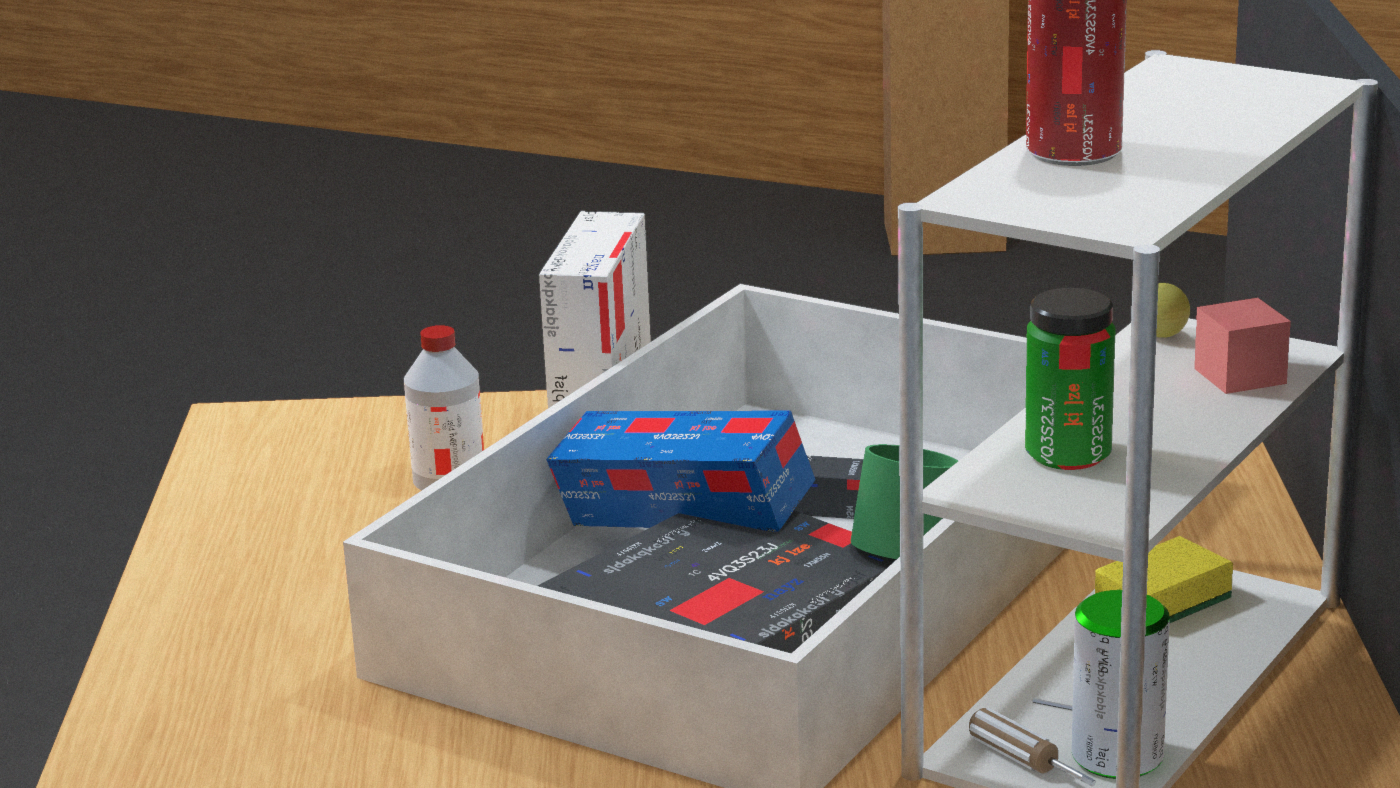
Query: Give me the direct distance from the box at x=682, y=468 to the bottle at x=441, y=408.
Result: Approx. 0.29 m.
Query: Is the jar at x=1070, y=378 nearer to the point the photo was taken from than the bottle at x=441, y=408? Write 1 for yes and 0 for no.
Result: 1
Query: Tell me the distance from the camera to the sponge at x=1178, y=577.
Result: Approx. 2.06 m.
